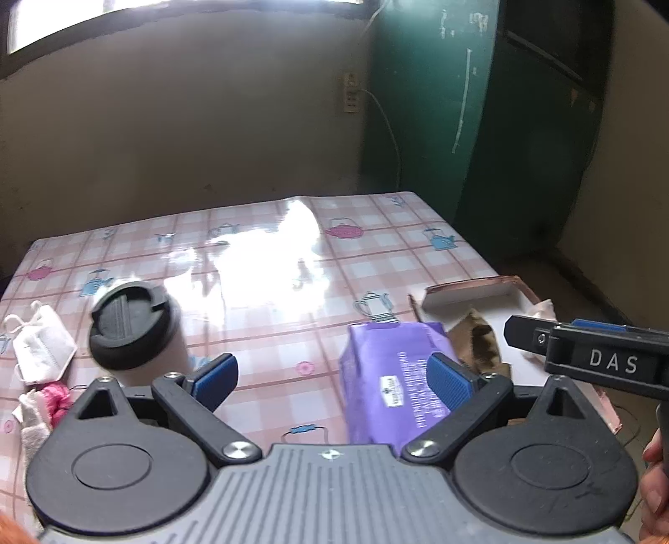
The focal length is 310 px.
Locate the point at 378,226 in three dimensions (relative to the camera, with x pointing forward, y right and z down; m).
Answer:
(0.556, 0.081, -0.106)

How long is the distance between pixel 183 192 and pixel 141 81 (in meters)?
0.460

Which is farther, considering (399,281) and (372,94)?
(372,94)

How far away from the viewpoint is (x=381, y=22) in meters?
0.827

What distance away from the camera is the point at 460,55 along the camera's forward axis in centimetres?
60.5

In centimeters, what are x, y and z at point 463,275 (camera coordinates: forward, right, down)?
(46.9, 20.8, -1.5)

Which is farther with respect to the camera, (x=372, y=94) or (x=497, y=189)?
(x=372, y=94)

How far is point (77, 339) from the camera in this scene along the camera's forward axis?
12.08 inches

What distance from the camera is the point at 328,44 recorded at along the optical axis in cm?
88.0

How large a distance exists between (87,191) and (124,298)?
102.0 centimetres

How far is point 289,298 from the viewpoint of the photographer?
0.407m

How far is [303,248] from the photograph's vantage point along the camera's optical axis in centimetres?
49.0

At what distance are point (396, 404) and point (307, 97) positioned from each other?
1099 mm

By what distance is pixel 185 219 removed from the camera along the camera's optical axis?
0.530 m

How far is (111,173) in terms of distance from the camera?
85.1cm

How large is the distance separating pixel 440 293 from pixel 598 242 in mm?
1218

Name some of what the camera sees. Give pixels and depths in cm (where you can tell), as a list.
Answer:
- pink cloth (57, 398)
- black lid (131, 325): 20.1 cm
- purple soft pack (389, 377): 23.9 cm
- checked pink tablecloth (268, 335): 35.9 cm
- white face mask (40, 345)

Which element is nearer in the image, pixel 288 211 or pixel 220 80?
pixel 288 211
